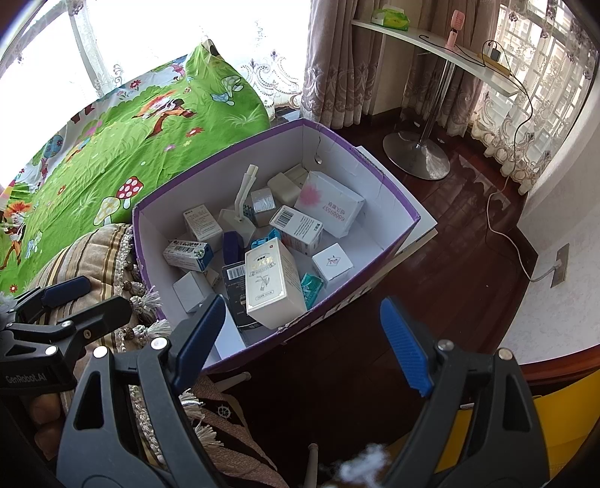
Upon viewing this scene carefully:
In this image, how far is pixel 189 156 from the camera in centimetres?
31.6

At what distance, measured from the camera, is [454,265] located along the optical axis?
0.867 meters

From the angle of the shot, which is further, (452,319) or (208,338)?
(452,319)

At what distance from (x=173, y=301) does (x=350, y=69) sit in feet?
3.624

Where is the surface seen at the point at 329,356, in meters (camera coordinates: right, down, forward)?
(0.089, 0.430, 0.727)

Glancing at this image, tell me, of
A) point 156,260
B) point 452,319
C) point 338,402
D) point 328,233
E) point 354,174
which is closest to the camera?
point 156,260

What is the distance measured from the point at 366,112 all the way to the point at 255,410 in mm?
1570

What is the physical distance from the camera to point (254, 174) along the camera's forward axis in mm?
309

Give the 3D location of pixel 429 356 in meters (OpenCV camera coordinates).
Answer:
(0.044, 0.043, 0.064)

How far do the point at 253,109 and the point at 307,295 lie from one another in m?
0.329

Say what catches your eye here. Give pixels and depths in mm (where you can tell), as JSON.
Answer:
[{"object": "dark wood floor", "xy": [468, 233], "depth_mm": 948}, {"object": "wall socket", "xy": [560, 264]}, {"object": "barcode carton", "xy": [297, 225], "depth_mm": 329}]

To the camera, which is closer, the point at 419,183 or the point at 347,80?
the point at 347,80

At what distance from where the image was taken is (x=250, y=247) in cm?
33.9

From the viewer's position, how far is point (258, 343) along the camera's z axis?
0.182 m

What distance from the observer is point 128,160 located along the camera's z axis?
0.324 metres

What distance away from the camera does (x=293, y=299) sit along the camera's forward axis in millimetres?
236

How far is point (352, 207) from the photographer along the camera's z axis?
0.318 metres

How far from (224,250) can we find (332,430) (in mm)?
745
